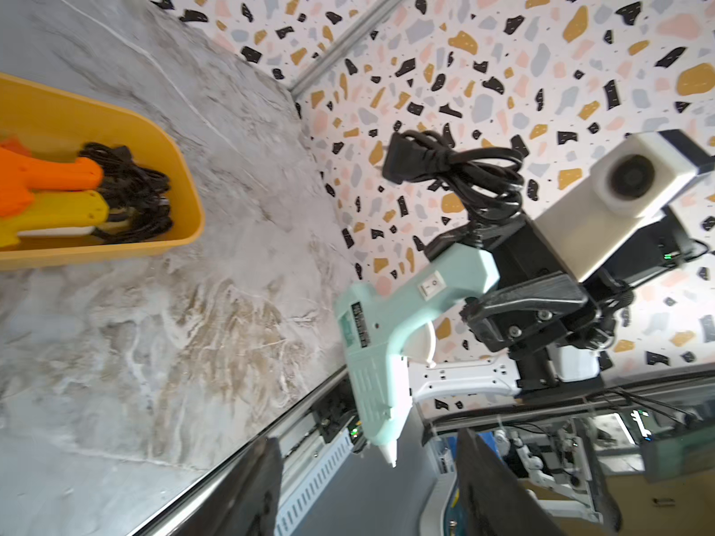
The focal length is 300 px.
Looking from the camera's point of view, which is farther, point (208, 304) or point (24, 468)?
point (208, 304)

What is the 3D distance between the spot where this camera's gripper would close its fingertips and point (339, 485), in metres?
0.528

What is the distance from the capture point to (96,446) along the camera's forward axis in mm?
295

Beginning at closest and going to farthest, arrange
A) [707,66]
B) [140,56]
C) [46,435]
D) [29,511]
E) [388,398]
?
[388,398], [29,511], [46,435], [140,56], [707,66]

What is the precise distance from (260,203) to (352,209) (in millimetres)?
354

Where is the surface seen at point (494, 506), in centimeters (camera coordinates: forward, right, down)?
(6.3, 3.0, 4.9)

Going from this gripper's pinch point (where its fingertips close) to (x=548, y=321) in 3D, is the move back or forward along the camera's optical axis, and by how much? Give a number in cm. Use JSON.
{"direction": "forward", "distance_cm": 9.0}

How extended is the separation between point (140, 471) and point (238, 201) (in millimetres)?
399

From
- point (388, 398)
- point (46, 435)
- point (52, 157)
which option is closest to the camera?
point (388, 398)

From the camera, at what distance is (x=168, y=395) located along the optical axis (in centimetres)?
36.1

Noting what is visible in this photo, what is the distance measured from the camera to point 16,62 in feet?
1.183

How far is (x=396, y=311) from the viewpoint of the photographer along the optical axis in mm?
183

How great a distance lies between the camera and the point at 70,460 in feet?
0.912

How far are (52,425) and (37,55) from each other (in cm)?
39.6

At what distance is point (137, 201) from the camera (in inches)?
14.82

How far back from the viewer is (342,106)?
0.890 m

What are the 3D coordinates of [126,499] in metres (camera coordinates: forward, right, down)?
(0.298, -0.227, 0.214)

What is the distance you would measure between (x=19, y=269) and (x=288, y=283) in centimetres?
35.5

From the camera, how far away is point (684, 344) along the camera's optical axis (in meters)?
0.598

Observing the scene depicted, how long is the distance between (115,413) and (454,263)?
36.7cm

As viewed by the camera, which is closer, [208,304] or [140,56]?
[208,304]

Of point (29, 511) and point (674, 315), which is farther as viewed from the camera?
point (674, 315)

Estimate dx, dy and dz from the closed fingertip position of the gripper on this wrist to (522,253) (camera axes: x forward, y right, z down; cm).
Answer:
(10.9, 11.0, -6.2)

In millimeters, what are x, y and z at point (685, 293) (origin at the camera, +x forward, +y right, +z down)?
(588, 676, 49)

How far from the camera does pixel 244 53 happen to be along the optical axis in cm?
76.4

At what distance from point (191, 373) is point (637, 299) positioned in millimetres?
857

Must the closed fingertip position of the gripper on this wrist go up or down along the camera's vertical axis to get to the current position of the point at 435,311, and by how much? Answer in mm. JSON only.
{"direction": "up", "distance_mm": 30}
